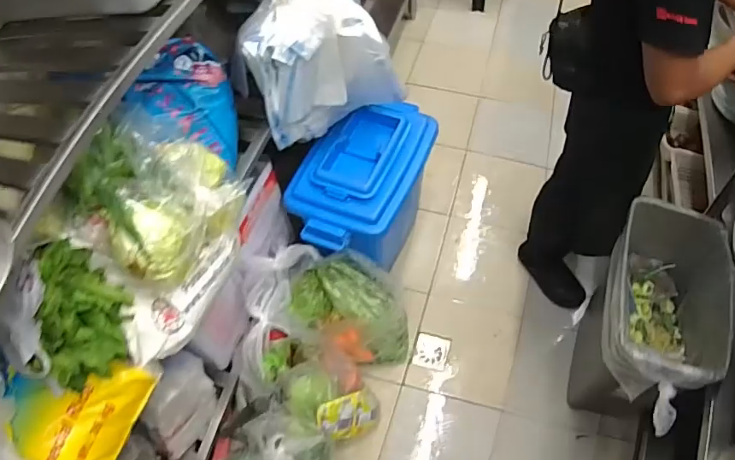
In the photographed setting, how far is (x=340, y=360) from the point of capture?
132.7cm

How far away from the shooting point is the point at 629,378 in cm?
94.6

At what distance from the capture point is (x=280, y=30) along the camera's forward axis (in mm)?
1015

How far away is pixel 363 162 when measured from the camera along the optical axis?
1273mm

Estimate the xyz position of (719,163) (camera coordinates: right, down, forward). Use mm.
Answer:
(924, -207, 1157)

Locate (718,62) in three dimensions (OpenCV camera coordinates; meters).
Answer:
(0.551, -0.287, 0.669)

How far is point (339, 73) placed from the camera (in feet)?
3.80

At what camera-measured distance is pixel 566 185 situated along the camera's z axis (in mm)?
1175

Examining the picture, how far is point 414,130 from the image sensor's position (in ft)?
4.41

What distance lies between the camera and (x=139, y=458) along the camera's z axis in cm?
109.5

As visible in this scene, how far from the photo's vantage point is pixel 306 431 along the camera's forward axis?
121.7cm
